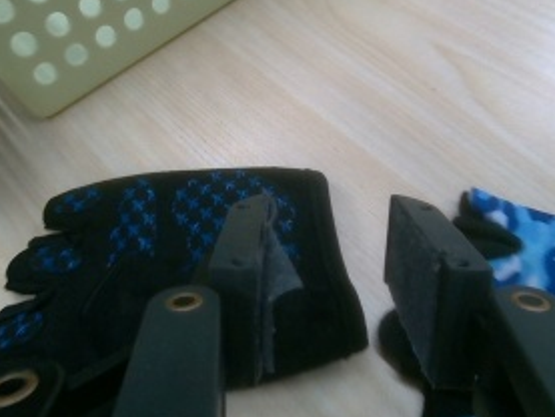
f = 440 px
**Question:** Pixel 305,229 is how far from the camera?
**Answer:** 14.3 cm

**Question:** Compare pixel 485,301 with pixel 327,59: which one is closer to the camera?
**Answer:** pixel 485,301

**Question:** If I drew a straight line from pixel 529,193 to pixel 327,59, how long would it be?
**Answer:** 10.7 cm

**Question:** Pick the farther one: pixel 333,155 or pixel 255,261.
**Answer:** pixel 333,155

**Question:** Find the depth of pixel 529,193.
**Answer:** 16.4 cm

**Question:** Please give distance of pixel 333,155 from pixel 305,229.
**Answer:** 4.9 cm

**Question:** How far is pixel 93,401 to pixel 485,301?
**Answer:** 6.2 cm

